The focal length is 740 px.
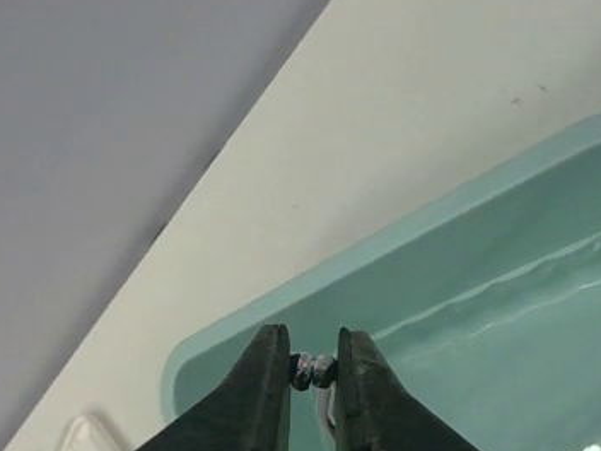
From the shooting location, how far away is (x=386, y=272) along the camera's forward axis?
33.8 centimetres

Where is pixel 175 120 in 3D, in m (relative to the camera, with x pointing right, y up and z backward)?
(-0.091, 0.077, -0.553)

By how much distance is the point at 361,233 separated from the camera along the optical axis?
0.500 meters

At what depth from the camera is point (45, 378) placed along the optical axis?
727 mm

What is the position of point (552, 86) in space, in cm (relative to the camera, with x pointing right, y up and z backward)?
(14.3, 7.9, -41.8)

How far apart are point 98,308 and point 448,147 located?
1.235 feet

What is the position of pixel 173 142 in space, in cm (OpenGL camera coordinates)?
(-9.6, 6.2, -57.0)

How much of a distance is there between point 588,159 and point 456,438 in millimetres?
207

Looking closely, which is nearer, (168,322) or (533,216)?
(533,216)

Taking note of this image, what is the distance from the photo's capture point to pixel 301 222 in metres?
0.535

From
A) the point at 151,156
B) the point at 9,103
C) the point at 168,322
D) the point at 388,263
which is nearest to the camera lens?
the point at 388,263

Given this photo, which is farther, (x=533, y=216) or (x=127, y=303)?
(x=127, y=303)

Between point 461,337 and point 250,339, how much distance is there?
144 mm

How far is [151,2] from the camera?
46.5 centimetres

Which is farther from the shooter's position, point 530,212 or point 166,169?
point 166,169

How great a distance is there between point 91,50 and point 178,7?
6.1 centimetres

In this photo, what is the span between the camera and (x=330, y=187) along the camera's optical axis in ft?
1.704

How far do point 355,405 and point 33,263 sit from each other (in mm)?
542

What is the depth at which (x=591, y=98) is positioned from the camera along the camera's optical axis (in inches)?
15.83

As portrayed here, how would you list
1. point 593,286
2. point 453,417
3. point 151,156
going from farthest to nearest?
point 151,156 → point 453,417 → point 593,286

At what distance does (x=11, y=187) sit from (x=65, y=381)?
0.871 feet

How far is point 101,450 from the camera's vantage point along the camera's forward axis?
65.6cm

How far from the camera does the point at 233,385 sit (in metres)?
0.107
